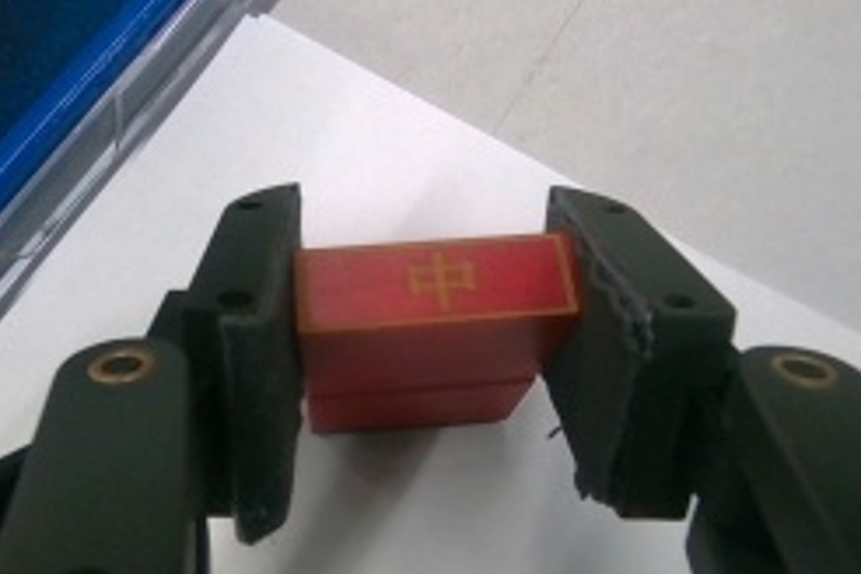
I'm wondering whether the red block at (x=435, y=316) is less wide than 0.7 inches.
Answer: no
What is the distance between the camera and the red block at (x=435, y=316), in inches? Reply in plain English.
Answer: It's 3.7 inches away.
